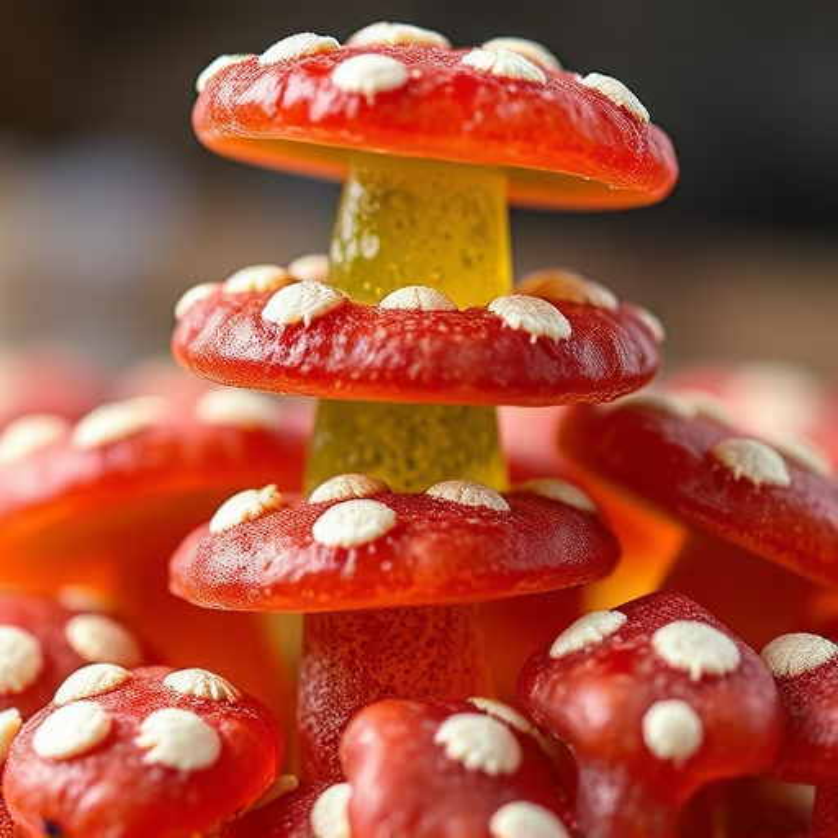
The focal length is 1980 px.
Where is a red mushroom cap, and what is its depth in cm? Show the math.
Location: (418, 344)
Endpoints: (172, 337), (657, 351)
Apparent size = sqrt((657 - 172)^2 + (351 - 337)^2) = 485 px
True size: about 2.5 cm
Distance from the camera = focal length * true size / apparent size = 1980 * 2.5 / 485 = 10.2 cm
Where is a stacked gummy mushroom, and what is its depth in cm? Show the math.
Location: (413, 365)
Endpoints: (354, 824), (446, 45)
Apparent size = sqrt((446 - 354)^2 + (824 - 45)^2) = 784 px
True size: about 4.1 cm
Distance from the camera = focal length * true size / apparent size = 1980 * 4.1 / 784 = 10.4 cm
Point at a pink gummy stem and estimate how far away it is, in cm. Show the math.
Location: (380, 670)
Endpoints: (298, 711), (478, 621)
Apparent size = sqrt((478 - 298)^2 + (711 - 621)^2) = 201 px
True size: about 1.1 cm
Distance from the camera = focal length * true size / apparent size = 1980 * 1.1 / 201 = 10.8 cm
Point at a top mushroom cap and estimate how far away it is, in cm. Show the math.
Location: (439, 113)
Endpoints: (200, 84), (671, 149)
Apparent size = sqrt((671 - 200)^2 + (149 - 84)^2) = 475 px
True size: about 2.4 cm
Distance from the camera = focal length * true size / apparent size = 1980 * 2.4 / 475 = 10.0 cm
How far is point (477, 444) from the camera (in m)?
0.118
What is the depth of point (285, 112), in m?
0.101
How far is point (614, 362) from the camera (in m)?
0.105
